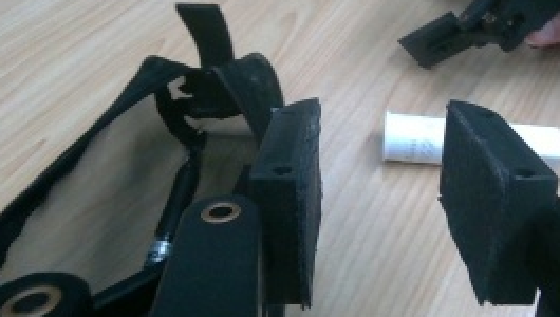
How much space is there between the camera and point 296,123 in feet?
0.315

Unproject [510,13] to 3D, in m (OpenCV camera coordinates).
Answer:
(0.114, -0.072, 0.211)

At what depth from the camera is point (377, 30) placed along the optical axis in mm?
301

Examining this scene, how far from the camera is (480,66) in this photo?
10.66 inches

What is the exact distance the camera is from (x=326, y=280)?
211 millimetres

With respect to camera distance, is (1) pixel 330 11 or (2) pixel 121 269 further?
(1) pixel 330 11

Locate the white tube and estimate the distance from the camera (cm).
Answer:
[417, 138], 22.1 cm

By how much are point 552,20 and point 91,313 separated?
25.0 centimetres

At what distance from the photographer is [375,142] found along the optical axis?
0.250 meters

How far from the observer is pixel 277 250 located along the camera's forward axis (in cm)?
8.0

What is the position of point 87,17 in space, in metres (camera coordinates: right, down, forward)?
(-0.139, -0.103, 0.348)

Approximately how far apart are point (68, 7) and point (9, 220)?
251 millimetres

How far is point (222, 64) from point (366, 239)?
0.109m

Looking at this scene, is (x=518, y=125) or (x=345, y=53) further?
(x=345, y=53)

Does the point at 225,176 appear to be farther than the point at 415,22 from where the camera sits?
No

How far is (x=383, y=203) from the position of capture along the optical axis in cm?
22.8

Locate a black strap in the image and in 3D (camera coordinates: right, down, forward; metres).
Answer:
(212,36), at (-0.031, -0.056, 0.213)

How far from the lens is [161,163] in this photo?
0.262m

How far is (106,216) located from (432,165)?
169mm
